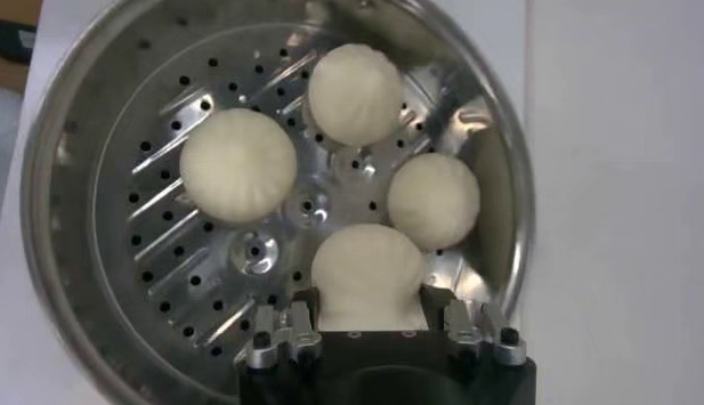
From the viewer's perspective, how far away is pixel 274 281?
271 mm

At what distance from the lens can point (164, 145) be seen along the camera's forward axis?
0.264 metres

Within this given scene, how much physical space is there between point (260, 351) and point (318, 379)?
0.082 feet

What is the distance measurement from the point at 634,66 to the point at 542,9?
0.164 meters

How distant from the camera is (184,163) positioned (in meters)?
0.237

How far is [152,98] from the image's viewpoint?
26.1cm

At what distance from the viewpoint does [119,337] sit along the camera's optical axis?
22.3 cm

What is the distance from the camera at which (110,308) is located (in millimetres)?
230

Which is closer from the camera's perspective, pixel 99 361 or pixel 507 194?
pixel 99 361

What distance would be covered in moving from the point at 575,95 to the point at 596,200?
0.142 meters

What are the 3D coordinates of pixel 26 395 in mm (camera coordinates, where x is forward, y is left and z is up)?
(341, 298, -177)

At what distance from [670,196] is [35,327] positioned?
0.707 metres

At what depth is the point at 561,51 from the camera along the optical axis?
20.39 inches

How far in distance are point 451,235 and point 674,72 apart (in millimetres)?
425

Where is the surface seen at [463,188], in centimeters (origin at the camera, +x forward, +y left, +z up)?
(27.1, -8.1, 1.0)

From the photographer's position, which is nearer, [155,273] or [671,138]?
[155,273]

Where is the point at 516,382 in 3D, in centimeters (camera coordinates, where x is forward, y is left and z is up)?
(13.6, -6.1, -6.7)

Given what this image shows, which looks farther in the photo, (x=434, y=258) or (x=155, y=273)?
(x=434, y=258)

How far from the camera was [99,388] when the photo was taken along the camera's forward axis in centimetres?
17.3

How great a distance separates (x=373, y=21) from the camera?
0.281m

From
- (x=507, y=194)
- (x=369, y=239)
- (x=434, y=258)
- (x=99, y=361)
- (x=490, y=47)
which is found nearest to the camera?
(x=99, y=361)

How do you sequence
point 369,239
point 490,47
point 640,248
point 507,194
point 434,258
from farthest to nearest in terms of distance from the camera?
point 490,47 > point 640,248 > point 434,258 > point 507,194 > point 369,239

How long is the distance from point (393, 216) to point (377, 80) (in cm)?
10.0
